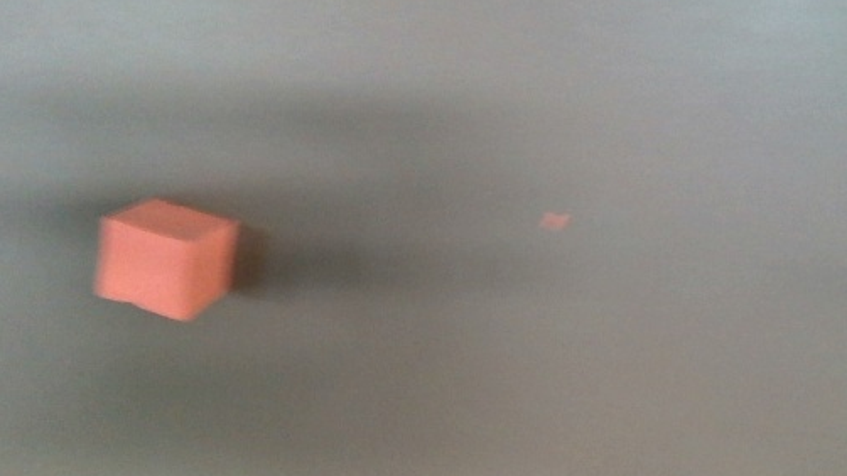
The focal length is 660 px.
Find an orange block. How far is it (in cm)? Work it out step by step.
Location: (166, 255)
Opposite edges: (99, 240), (229, 277)
Span in the image = sqrt((229 - 99)^2 + (277 - 240)^2) = 135 px
Actual span: about 8.9 cm
Distance from the camera = focal length * actual span / span in the image = 660 * 8.9 / 135 = 43.5 cm
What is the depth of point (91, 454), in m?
0.549
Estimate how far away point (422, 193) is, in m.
0.468
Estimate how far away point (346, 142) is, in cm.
46.1
